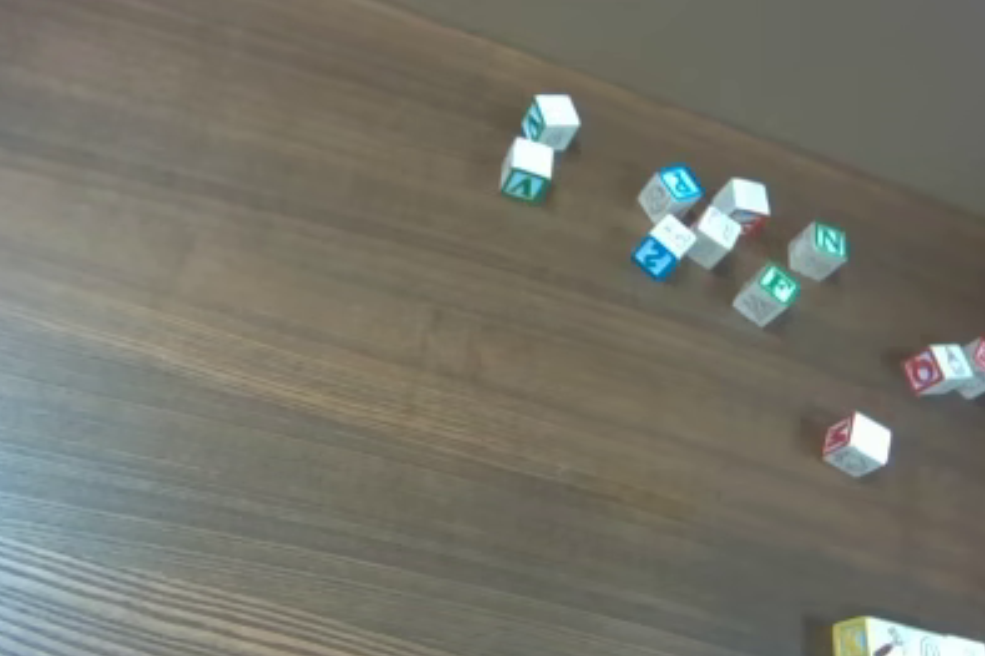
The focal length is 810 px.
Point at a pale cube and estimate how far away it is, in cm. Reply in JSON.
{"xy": [669, 195], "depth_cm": 61.6}
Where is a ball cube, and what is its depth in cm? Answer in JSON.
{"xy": [532, 158], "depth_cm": 59.1}
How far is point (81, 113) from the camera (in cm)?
54.4
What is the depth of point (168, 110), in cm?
56.3
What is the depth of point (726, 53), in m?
0.654
